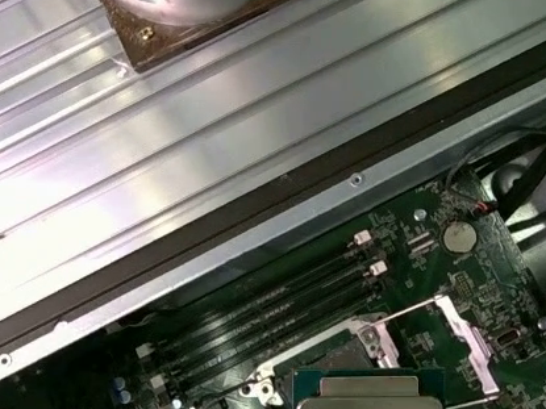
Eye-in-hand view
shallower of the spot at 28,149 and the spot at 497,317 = the spot at 497,317
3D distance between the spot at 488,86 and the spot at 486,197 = 15 centimeters
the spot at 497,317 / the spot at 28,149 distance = 35 centimeters
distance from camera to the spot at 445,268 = 31 centimeters
